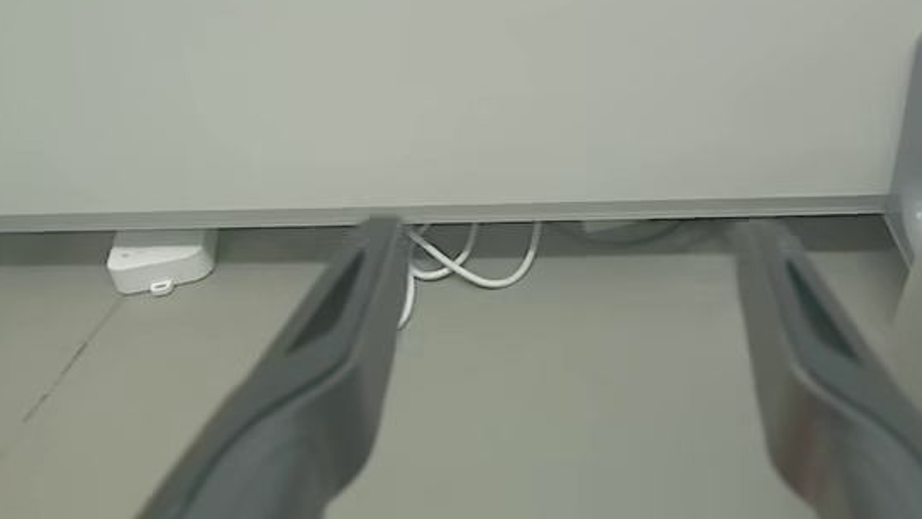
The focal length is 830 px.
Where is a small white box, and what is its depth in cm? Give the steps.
Position in the image: (160, 262)
Opposite edges: (107, 262), (214, 262)
Size in pixels = 214 - 107 = 107 px
Actual size: about 10.0 cm
Depth = focal length * actual size / size in pixels = 830 * 10.0 / 107 = 77.6 cm
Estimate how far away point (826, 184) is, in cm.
71.2
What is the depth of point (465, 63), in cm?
66.2
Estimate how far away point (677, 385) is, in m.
0.670
